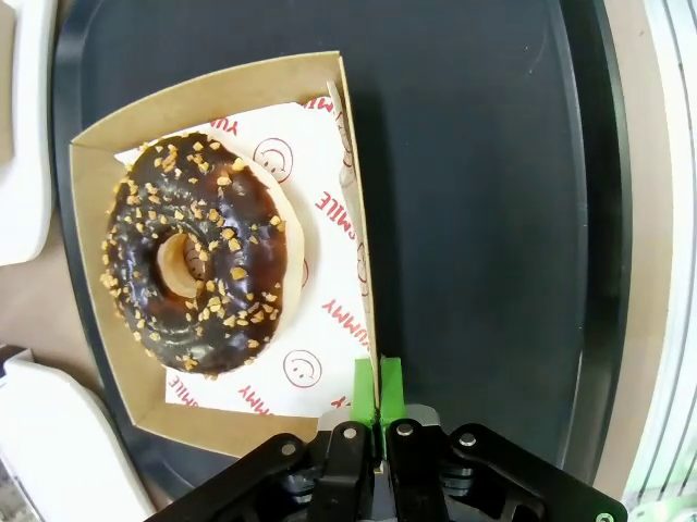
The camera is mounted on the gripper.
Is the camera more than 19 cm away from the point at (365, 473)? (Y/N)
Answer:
N
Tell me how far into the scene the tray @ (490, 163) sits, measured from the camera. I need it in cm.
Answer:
13 cm, roughly.
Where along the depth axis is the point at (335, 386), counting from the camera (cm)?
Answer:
That's 15 cm.
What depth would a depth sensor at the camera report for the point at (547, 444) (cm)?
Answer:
Its depth is about 15 cm.
